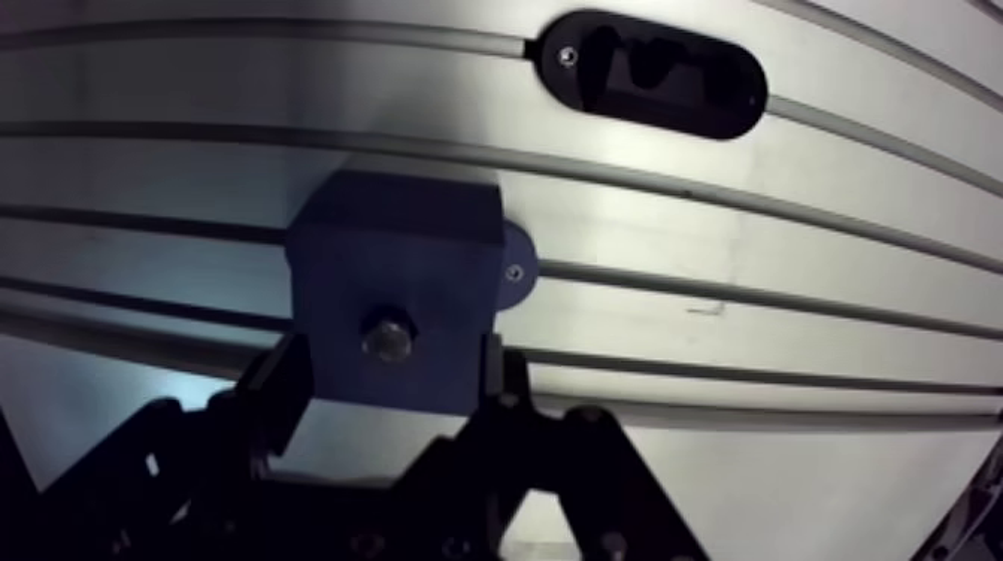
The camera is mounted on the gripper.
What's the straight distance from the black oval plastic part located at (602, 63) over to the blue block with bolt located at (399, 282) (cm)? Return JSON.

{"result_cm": 12.0}

